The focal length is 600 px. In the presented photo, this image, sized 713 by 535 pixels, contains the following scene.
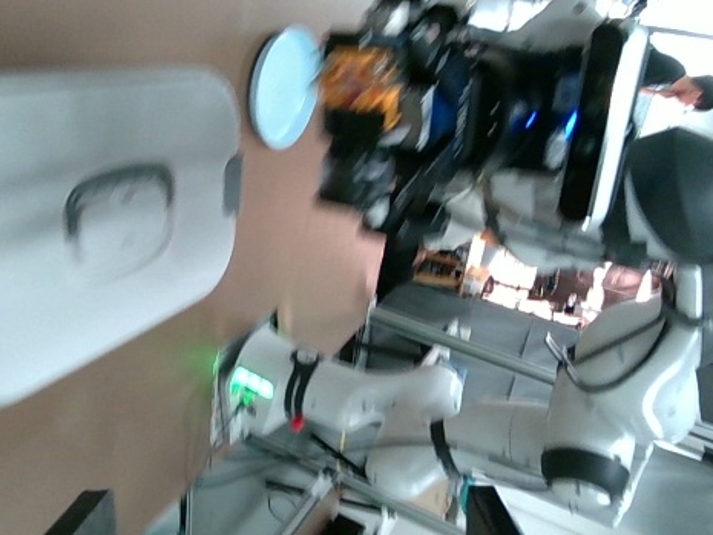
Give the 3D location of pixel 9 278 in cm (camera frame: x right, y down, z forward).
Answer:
(-24.8, 0.8, 41.2)

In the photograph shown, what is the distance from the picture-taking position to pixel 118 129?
0.47 m

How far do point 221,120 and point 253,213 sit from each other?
16.66 inches

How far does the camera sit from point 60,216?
0.44 m

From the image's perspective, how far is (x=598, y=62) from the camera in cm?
28.2

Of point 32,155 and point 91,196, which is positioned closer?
point 32,155

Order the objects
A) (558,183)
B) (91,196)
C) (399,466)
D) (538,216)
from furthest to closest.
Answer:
(399,466)
(91,196)
(538,216)
(558,183)

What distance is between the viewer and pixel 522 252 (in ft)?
1.24

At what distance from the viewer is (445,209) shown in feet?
1.12

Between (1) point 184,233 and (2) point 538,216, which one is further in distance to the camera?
(1) point 184,233

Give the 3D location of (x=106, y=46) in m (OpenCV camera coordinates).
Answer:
(-0.270, -0.239, 0.631)

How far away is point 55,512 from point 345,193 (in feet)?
2.32

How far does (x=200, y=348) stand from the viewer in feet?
3.21

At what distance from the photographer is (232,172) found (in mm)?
632

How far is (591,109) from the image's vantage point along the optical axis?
288mm

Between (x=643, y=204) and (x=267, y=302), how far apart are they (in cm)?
87.8

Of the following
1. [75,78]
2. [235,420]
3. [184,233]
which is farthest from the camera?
[235,420]

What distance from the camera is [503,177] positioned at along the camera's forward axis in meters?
0.34

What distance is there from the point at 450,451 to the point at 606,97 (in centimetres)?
72.5

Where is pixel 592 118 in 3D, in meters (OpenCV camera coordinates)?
(0.113, -0.071, 0.288)

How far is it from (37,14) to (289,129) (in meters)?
0.51

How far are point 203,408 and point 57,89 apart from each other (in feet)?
2.43
